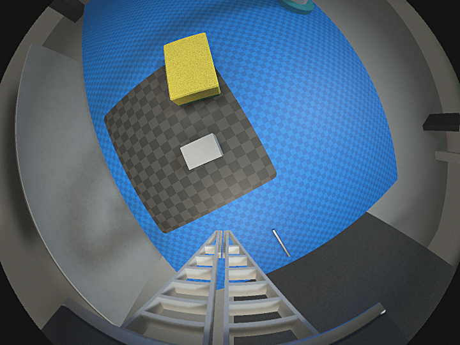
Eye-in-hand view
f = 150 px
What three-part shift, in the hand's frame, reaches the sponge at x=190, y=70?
51 mm left, 184 mm up and 102 mm forward
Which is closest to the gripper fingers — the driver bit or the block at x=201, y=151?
the block
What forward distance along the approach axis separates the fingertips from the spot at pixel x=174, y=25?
144 mm
